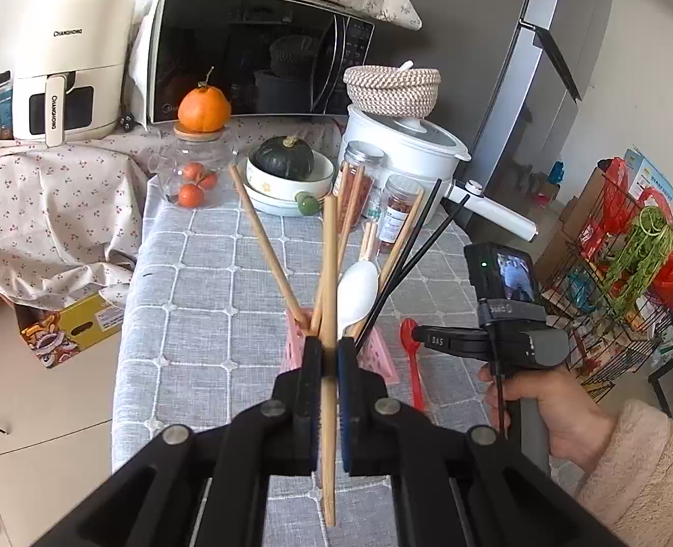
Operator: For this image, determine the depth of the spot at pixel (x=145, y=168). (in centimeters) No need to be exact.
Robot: It's roughly 47 centimeters from the lens.
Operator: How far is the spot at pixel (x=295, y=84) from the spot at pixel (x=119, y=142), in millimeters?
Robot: Estimated: 363 millimeters.
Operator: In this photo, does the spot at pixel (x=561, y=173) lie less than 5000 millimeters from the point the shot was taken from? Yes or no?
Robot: yes
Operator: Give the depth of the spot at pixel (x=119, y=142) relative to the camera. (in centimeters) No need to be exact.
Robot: 42 centimeters.
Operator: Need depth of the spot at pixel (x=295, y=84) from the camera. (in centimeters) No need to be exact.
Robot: 55 centimeters from the camera.
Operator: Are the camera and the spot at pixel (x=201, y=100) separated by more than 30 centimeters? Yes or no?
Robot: yes
